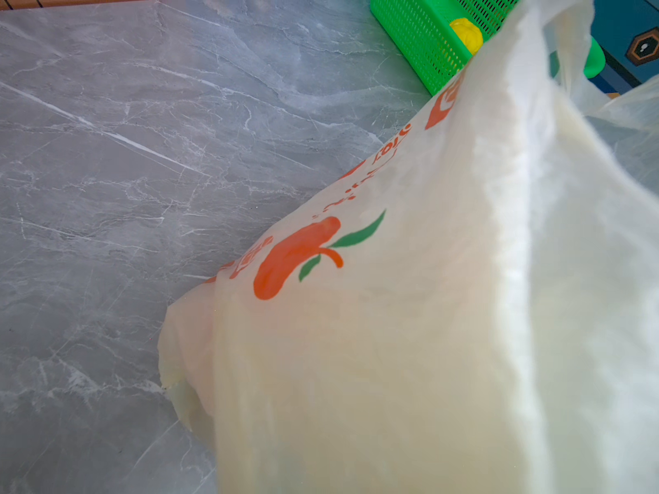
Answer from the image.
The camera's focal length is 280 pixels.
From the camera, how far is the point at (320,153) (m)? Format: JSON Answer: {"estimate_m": 0.370}
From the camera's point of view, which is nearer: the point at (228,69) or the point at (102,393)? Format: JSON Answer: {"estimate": "point at (102,393)"}
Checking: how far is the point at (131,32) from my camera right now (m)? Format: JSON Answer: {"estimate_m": 0.379}
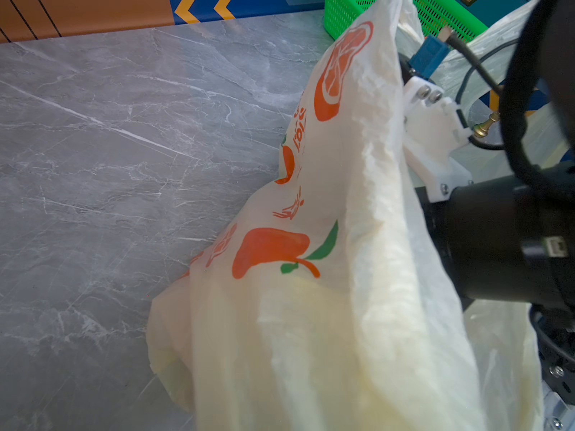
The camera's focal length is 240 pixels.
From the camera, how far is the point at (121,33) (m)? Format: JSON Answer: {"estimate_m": 0.453}
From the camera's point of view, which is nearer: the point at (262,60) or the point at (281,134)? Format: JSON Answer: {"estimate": "point at (281,134)"}
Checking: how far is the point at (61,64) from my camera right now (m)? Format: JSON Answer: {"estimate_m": 0.399}
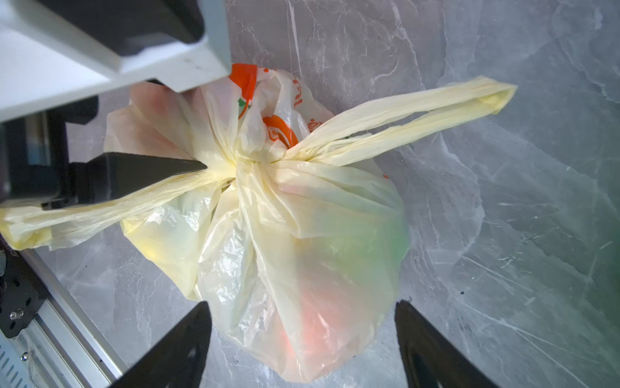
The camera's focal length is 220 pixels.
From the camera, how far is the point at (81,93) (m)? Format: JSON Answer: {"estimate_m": 0.074}
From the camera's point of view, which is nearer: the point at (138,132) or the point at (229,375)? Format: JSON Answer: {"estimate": "point at (138,132)"}
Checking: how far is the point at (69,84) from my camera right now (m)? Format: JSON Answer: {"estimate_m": 0.071}
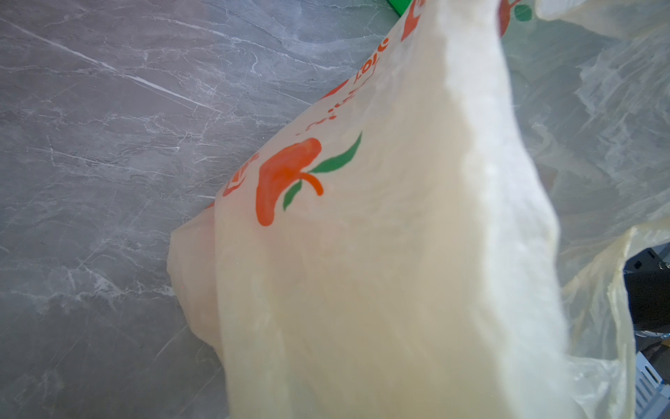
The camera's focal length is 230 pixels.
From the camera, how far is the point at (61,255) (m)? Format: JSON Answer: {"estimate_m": 0.224}
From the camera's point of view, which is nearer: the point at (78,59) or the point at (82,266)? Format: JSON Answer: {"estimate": "point at (82,266)"}
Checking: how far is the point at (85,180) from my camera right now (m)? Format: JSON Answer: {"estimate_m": 0.252}
